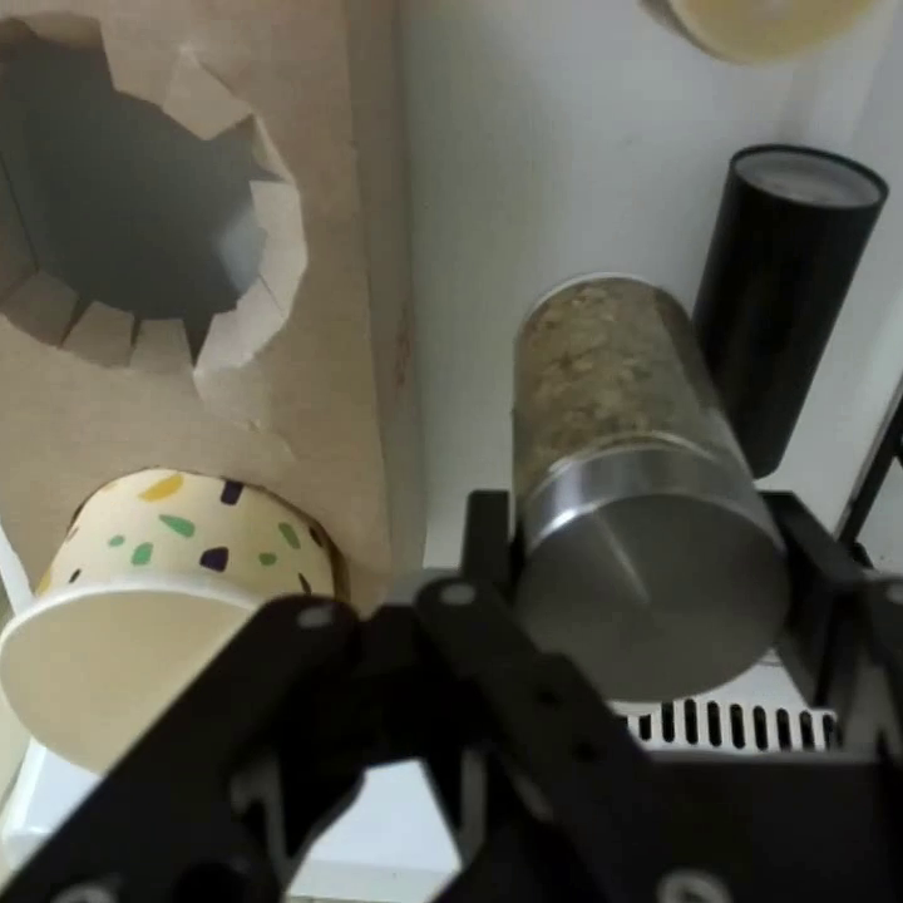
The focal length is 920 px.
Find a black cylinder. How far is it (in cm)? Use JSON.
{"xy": [790, 301], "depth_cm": 25.0}
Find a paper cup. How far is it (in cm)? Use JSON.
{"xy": [188, 538], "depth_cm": 22.1}
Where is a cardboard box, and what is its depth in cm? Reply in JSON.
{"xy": [25, 428], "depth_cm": 23.6}
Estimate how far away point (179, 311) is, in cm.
29.3
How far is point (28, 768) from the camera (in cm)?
41.6
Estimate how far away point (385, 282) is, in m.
0.228
